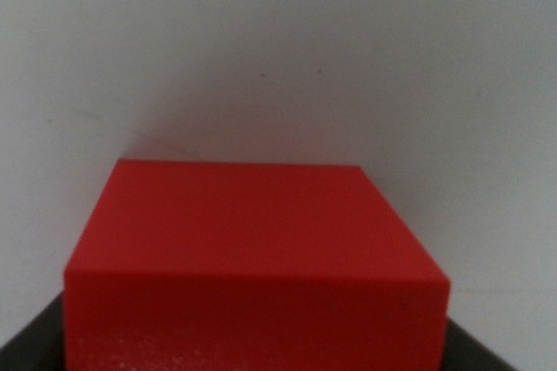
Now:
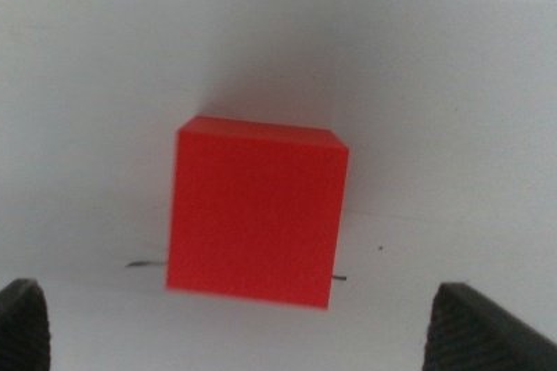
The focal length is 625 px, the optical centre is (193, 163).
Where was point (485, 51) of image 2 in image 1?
out of view
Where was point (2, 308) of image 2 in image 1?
on the gripper
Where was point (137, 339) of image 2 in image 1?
out of view
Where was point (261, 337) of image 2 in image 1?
out of view
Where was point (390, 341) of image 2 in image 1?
out of view
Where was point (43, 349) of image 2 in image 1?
on the gripper
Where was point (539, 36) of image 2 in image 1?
out of view
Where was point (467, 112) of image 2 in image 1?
out of view
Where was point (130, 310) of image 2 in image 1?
out of view
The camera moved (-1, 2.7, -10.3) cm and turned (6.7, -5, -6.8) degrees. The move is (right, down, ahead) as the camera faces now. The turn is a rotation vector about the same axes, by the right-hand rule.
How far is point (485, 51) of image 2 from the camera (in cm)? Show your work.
Match in image 1: out of view, so can't triangulate
Depth ≈ 21.1 cm
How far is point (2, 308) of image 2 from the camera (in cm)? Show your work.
Match in image 1: it moves with the camera, so can't triangulate
Depth ≈ 10.3 cm
